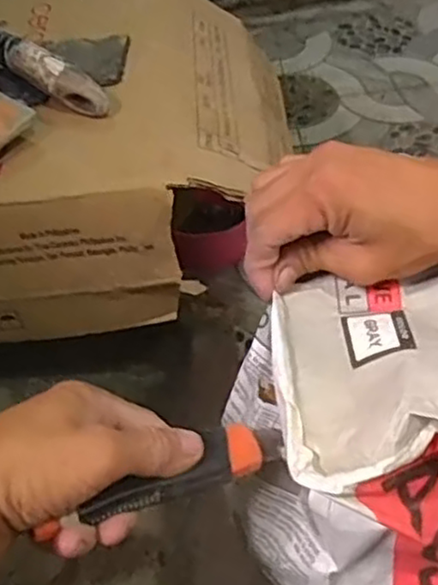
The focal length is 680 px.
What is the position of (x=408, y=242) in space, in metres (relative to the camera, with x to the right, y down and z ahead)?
(0.097, -0.026, 0.357)

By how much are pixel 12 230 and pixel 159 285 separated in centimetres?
14.2

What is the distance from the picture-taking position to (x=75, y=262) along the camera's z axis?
620 millimetres

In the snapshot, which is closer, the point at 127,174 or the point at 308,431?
the point at 308,431

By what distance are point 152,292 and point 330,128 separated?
68.3cm

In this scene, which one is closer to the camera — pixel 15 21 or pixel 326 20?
pixel 15 21

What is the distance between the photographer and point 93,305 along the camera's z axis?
25.89 inches

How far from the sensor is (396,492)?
1.133 ft

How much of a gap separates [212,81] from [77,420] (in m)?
0.487

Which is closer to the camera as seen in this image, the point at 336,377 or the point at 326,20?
the point at 336,377

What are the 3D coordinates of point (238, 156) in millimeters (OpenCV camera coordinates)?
(18, -127, 640)

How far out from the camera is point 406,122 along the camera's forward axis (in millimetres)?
1198

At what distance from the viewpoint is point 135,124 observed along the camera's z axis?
64.4 cm

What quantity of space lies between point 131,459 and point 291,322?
0.122 metres

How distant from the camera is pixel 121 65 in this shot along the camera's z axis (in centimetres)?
70.1

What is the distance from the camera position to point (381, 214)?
351mm

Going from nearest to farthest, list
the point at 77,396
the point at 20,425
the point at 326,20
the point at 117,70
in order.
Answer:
the point at 20,425 < the point at 77,396 < the point at 117,70 < the point at 326,20

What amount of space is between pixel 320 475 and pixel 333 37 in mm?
1214

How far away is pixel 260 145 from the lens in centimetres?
68.4

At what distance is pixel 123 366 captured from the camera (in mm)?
816

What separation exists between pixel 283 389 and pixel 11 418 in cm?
13.8

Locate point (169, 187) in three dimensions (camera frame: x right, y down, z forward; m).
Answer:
(-0.042, -0.088, 0.573)

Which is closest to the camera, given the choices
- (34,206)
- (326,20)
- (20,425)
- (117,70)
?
(20,425)
